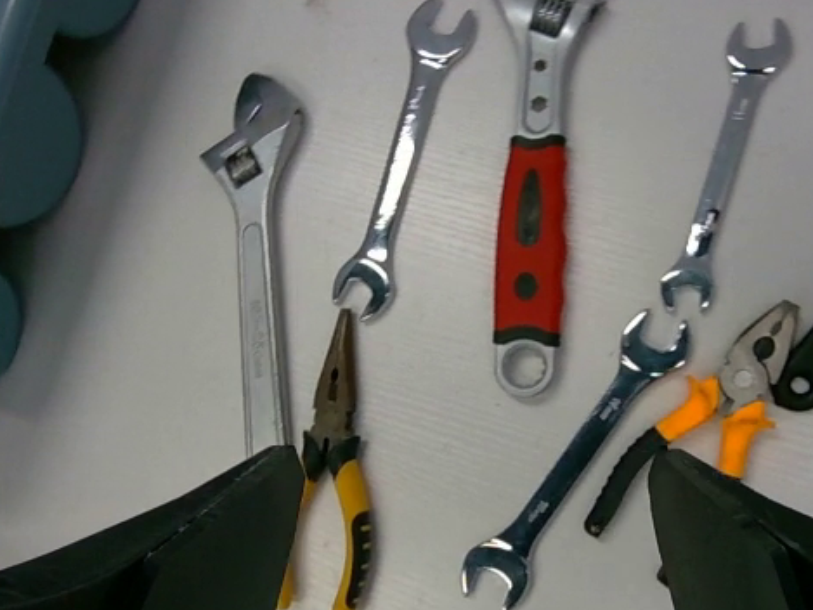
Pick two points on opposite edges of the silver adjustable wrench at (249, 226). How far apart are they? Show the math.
Actual size ≈ 19.9 cm
Opposite edges: (244, 420), (254, 75)
Apparent size = sqrt((254 - 244)^2 + (420 - 75)^2) = 345 px
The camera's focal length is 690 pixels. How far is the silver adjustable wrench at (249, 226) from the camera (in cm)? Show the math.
Distance from the camera = focal length * actual size / apparent size = 690 * 19.9 / 345 = 39.8 cm
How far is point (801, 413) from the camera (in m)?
0.311
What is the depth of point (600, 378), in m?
0.337
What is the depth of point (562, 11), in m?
0.346
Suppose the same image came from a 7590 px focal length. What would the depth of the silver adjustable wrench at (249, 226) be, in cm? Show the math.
Distance from the camera = focal length * actual size / apparent size = 7590 * 19.9 / 345 = 437.8 cm
